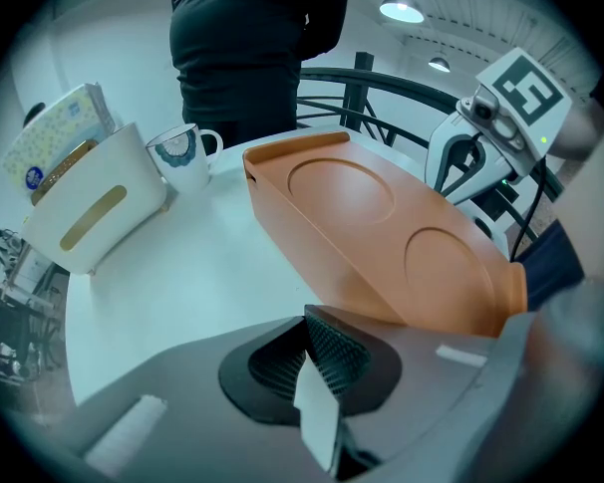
the spot at (253, 223) depth from viewpoint = 175 millimetres
measured depth of the spot at (166, 171) = 150 millimetres
range to the spot at (204, 201) = 193 millimetres
